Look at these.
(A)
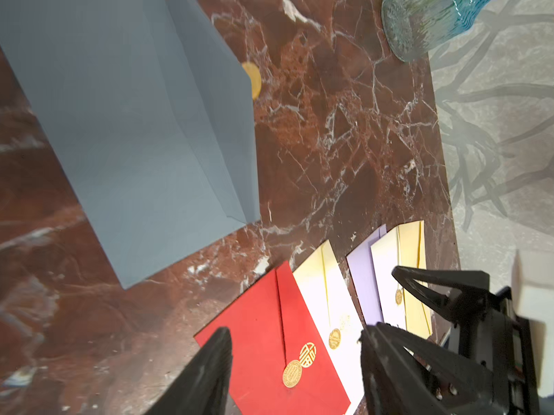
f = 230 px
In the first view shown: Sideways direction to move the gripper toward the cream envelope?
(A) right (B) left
A
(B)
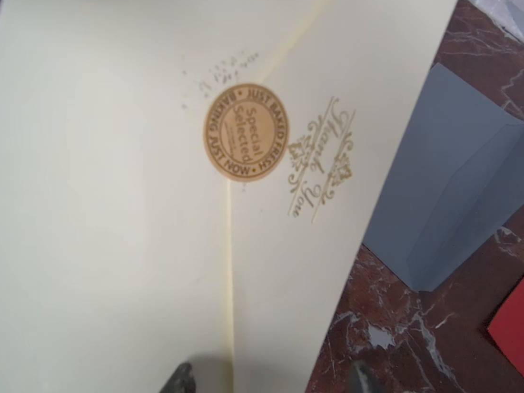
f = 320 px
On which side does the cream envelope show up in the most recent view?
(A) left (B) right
A
